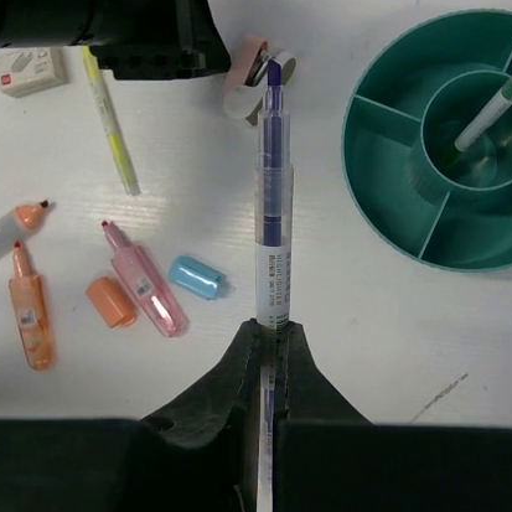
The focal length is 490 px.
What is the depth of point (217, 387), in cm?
9.2
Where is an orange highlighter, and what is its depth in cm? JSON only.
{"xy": [31, 310], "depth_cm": 41.7}
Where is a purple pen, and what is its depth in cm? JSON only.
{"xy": [273, 213], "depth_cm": 12.7}
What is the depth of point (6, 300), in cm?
43.4
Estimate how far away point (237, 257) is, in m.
0.396
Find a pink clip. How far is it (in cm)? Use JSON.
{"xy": [246, 79], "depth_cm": 36.5}
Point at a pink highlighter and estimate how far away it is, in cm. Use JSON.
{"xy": [148, 285], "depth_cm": 39.8}
